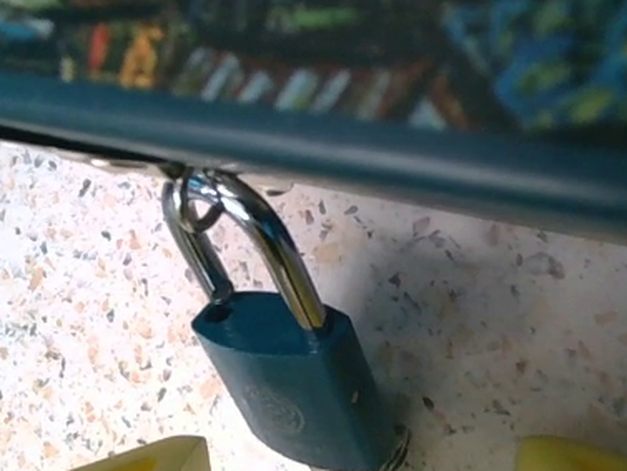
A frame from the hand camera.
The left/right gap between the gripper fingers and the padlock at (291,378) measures 0.4 inches to the left.
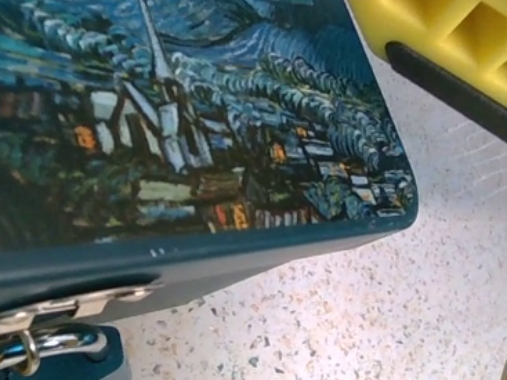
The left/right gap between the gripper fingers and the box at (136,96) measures 0.5 inches to the left.
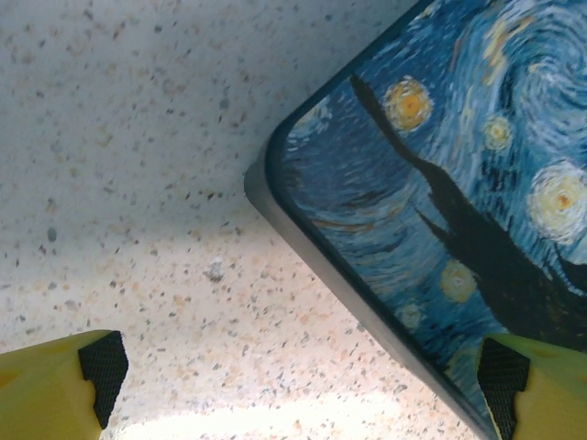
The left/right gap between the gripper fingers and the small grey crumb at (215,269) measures 1.4 inches to the left.
